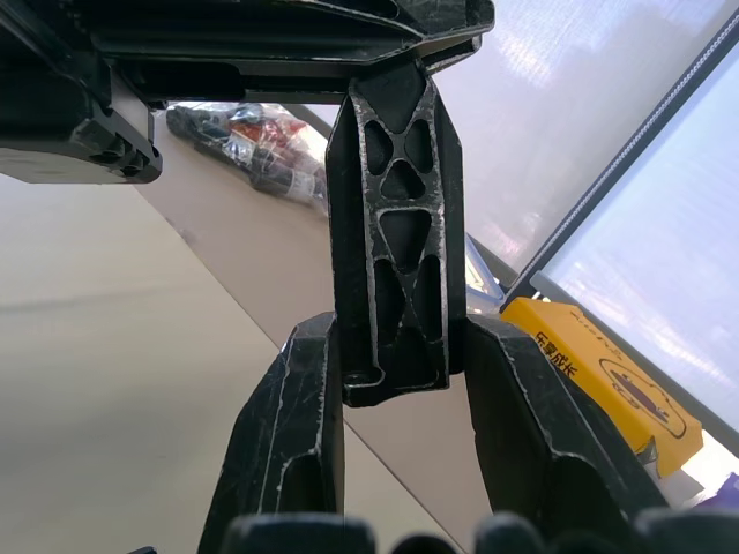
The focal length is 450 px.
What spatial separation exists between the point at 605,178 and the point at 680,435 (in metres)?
0.390

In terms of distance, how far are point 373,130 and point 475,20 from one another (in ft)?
0.105

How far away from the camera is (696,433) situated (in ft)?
1.480

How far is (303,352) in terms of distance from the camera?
0.076 metres

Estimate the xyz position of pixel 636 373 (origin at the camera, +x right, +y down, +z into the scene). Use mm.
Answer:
(298, 107, 511)

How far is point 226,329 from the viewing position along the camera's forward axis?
1.126 feet

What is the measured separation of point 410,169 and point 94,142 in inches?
2.25

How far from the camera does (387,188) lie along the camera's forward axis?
9.2 centimetres

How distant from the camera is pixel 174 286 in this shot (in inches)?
13.83

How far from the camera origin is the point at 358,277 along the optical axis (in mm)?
93

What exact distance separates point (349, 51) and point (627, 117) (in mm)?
728

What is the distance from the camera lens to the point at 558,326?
1.664 feet

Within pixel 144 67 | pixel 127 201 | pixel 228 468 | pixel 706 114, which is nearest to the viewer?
pixel 228 468

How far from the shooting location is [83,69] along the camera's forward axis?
0.074 meters

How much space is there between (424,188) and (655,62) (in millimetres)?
742

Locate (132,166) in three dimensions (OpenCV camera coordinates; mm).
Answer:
(-53, -25, 99)

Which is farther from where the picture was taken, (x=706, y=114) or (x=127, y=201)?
(x=706, y=114)

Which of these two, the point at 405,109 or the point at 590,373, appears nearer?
the point at 405,109

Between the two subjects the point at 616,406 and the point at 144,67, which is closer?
the point at 144,67

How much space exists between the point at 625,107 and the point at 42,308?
0.750 meters

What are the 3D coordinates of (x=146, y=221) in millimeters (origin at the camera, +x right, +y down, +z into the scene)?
(-200, -50, 400)

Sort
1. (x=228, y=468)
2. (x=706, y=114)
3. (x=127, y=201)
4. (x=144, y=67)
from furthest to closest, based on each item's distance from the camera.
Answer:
(x=706, y=114), (x=127, y=201), (x=144, y=67), (x=228, y=468)

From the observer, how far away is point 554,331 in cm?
48.6
